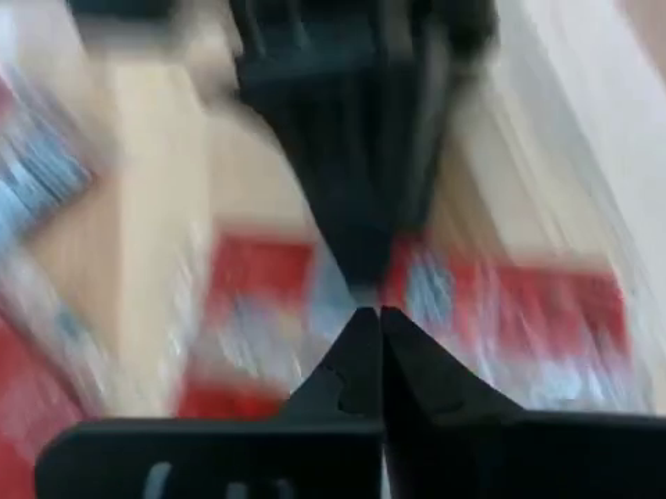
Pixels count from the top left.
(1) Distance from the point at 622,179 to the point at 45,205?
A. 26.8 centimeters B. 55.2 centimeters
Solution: A. 26.8 centimeters
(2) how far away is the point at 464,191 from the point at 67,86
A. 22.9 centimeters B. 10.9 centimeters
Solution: A. 22.9 centimeters
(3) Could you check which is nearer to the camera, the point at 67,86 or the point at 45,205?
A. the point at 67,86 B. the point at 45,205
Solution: B. the point at 45,205
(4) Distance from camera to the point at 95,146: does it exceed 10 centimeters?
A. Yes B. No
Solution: A. Yes
